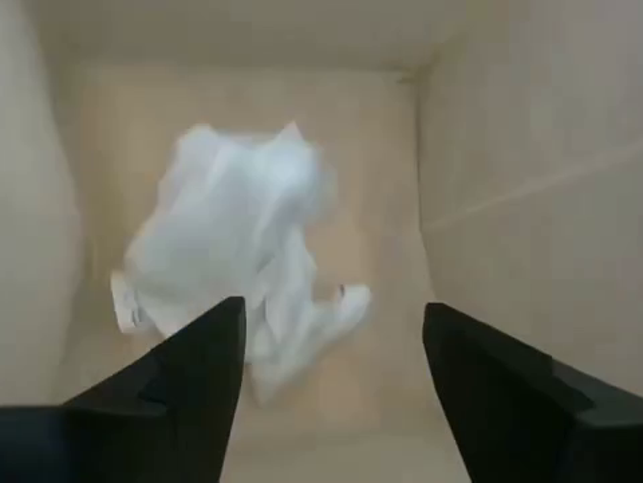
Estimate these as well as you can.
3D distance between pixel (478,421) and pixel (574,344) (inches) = 5.6
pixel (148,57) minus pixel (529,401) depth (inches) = 8.3
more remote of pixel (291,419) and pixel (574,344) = pixel (291,419)
